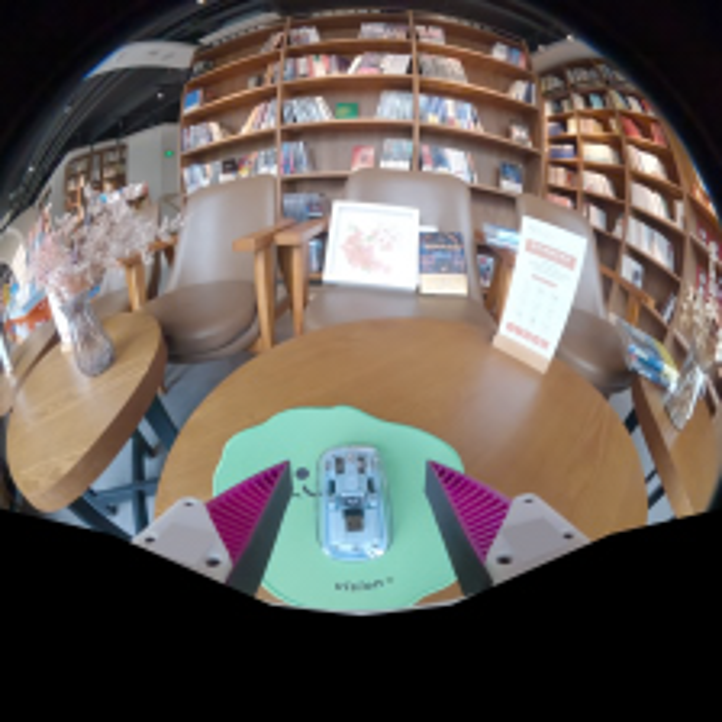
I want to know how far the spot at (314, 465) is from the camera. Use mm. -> about 255 mm
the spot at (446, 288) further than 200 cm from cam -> no
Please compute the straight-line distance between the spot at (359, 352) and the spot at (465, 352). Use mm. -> about 166 mm
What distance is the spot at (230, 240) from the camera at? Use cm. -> about 92.8 cm
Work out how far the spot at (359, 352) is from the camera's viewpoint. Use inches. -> about 16.2 in
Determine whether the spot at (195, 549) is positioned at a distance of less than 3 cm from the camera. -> no
